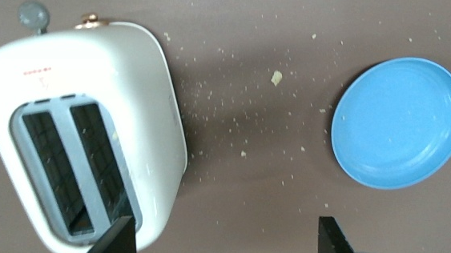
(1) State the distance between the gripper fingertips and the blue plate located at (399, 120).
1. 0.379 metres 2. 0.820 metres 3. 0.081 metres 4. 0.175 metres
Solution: 1. 0.379 metres
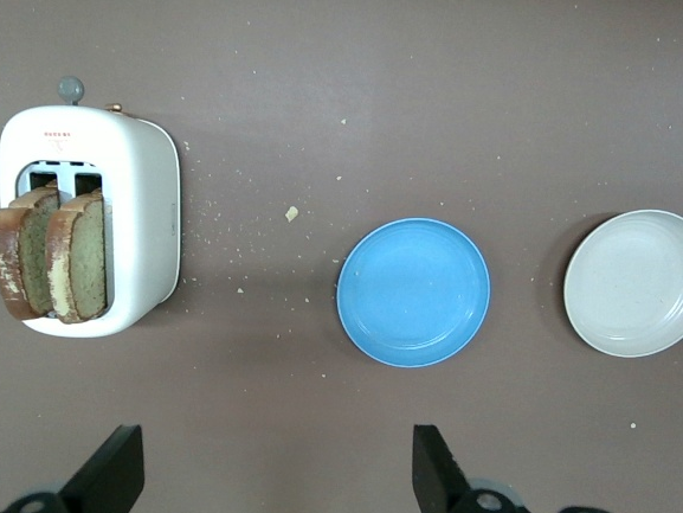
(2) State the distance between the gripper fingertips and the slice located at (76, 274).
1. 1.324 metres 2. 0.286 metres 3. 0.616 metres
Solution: 2. 0.286 metres
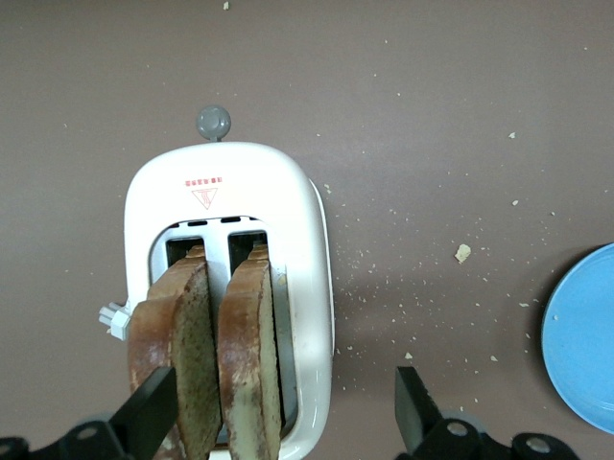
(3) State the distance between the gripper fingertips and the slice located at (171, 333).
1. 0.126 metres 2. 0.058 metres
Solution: 2. 0.058 metres
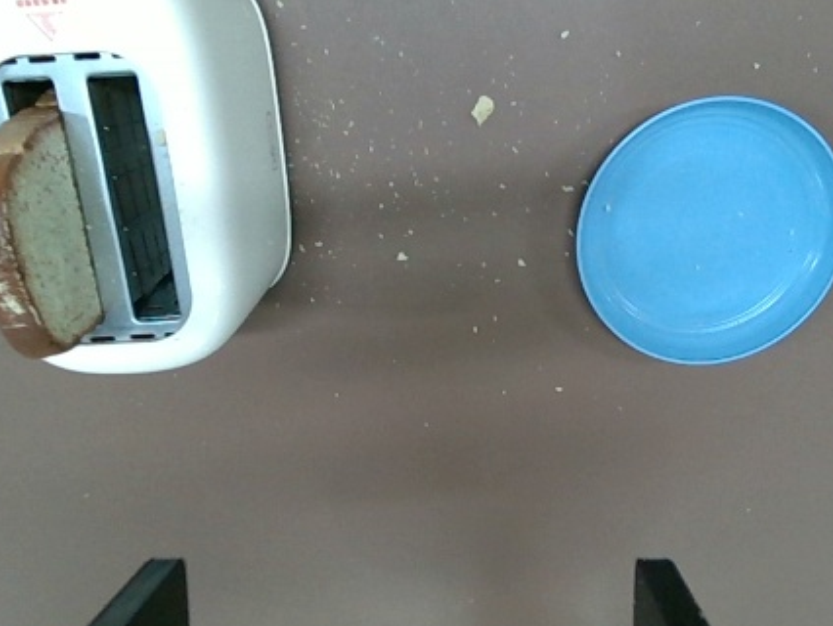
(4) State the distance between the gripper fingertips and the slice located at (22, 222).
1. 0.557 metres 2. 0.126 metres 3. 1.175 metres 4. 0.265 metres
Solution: 4. 0.265 metres
